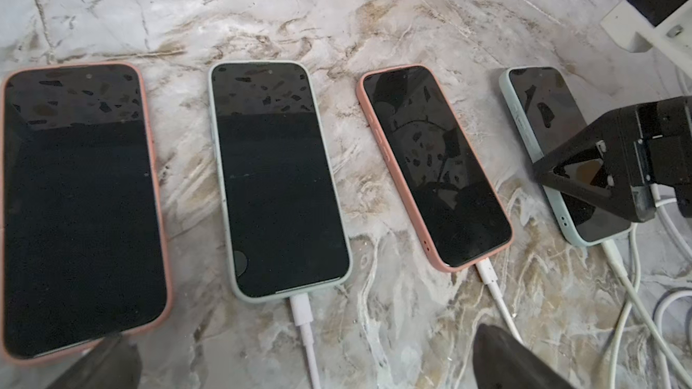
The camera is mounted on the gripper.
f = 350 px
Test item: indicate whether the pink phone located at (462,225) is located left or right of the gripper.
Right!
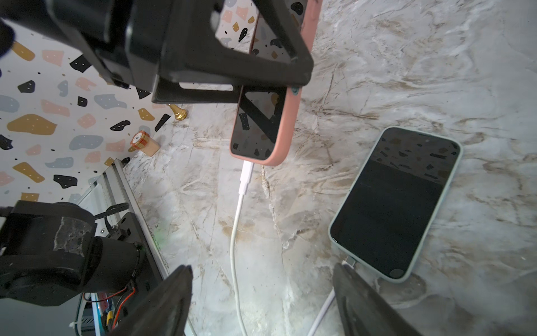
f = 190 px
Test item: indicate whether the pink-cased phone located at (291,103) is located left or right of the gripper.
Right!
